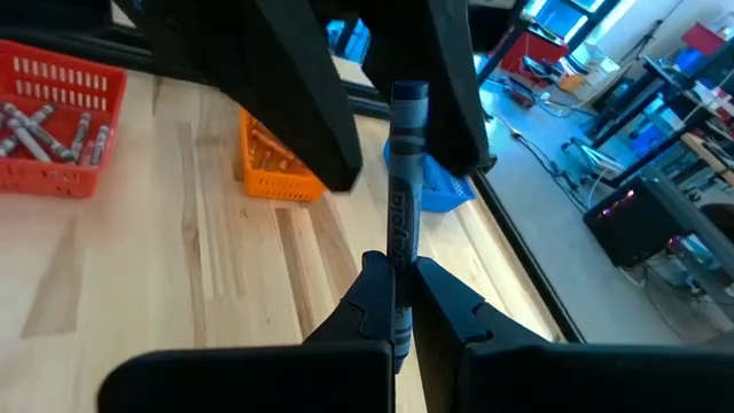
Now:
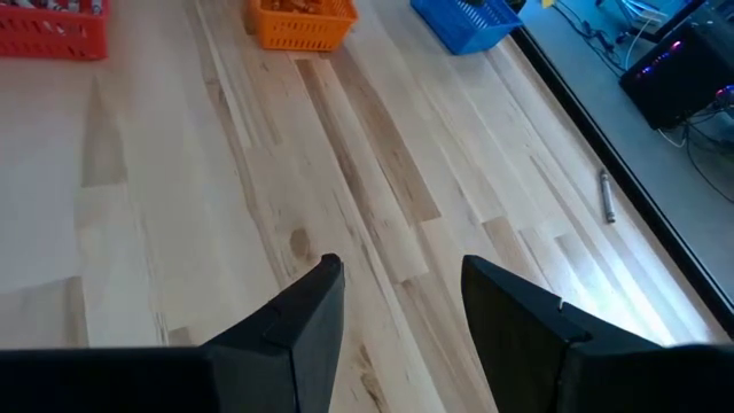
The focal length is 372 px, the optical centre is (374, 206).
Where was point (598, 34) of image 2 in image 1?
[563, 174]
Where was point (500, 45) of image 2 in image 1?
[468, 203]
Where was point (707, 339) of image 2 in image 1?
out of view
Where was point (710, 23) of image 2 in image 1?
[656, 180]
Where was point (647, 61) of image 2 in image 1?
[606, 204]
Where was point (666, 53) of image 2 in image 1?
[622, 199]
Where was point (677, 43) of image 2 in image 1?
[631, 192]
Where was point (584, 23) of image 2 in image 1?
[551, 163]
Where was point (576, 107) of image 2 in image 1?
[534, 269]
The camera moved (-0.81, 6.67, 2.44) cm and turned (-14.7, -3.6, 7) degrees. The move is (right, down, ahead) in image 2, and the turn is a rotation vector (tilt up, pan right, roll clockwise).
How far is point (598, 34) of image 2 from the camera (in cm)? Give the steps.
Match in image 1: (563, 174)
Lens distortion: small
Corrected for the turn = (563, 174) rotated by (14.7, 3.6, -7) degrees = (596, 43)
Shift in y = 43 - 34 = 9 px, too small to triangulate
Estimated depth ≈ 295.2 cm
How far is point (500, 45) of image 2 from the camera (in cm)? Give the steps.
Match in image 1: (468, 203)
Lens distortion: small
Corrected for the turn = (468, 203) rotated by (14.7, 3.6, -7) degrees = (491, 91)
Shift in y = 91 - 45 = 46 px
Pixels from centre = 91 - 206 = -115 px
Depth = (focal length · move down - pixels from centre · move ahead) / shift = (372 · 6.67 - (-115) · 2.44) / 46 = (2481.24 - (-280.6)) / 46 = 2761.84 / 46 = 60.0 cm
